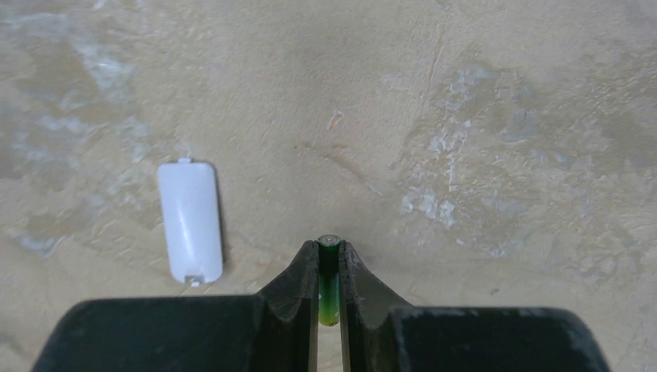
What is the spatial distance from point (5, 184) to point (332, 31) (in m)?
0.175

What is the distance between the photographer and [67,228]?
0.170 meters

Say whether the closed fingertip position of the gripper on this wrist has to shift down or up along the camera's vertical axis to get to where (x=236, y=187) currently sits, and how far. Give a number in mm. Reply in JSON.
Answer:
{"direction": "up", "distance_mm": 27}

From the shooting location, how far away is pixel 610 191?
16.1 centimetres

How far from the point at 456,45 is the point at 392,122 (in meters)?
0.042

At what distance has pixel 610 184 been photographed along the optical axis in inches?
6.30

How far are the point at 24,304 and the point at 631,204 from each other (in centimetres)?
32.4

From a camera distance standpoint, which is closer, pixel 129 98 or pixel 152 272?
pixel 129 98

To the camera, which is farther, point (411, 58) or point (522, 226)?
point (522, 226)

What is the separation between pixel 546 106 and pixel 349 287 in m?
0.126

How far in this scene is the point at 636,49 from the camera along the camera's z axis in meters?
0.142

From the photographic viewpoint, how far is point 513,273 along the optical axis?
0.576 feet

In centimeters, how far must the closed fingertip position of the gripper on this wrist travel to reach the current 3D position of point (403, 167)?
5.1

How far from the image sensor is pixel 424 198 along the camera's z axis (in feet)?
0.536

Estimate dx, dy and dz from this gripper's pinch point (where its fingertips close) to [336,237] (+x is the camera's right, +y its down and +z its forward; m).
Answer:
(0.003, -0.004, 0.010)

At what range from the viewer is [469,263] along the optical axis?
17.4 cm

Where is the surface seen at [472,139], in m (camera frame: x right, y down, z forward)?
(0.063, -0.023, 0.154)

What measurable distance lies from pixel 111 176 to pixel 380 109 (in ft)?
0.433

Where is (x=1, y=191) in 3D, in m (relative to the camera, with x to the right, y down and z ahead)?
(-0.165, 0.001, 0.165)

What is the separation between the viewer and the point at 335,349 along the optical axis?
48 millimetres

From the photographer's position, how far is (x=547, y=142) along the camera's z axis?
0.154 metres

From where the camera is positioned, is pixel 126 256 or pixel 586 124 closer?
pixel 586 124

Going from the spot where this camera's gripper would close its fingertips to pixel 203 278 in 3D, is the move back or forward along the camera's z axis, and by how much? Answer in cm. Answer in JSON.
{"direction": "forward", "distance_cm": 2.1}

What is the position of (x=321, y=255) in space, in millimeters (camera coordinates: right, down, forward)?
(-5, 23, 121)

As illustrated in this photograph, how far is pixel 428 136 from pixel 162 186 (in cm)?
12.8
